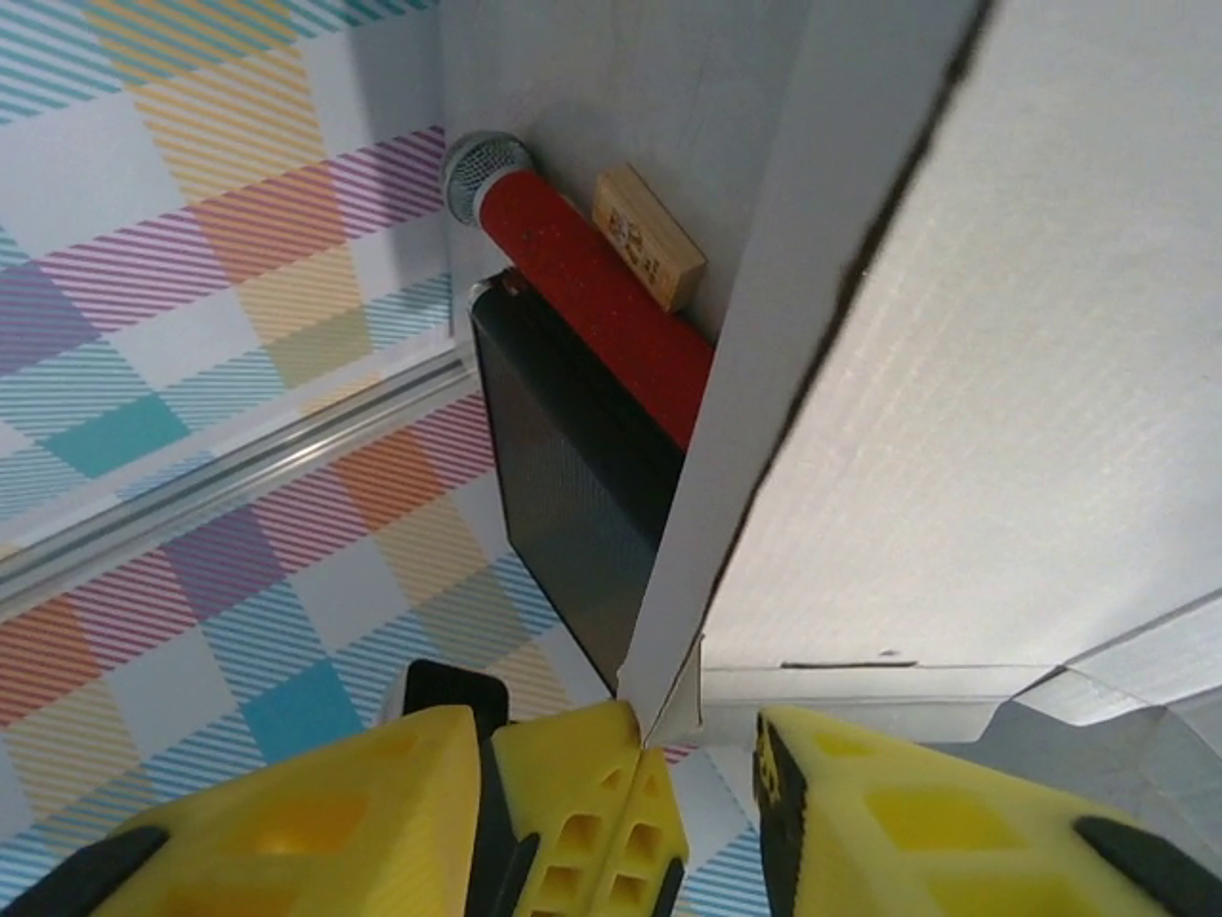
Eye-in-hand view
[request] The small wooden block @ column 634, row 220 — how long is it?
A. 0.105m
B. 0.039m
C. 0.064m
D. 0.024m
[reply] C. 0.064m
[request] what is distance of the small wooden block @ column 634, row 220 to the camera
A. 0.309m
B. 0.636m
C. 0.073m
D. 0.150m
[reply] A. 0.309m
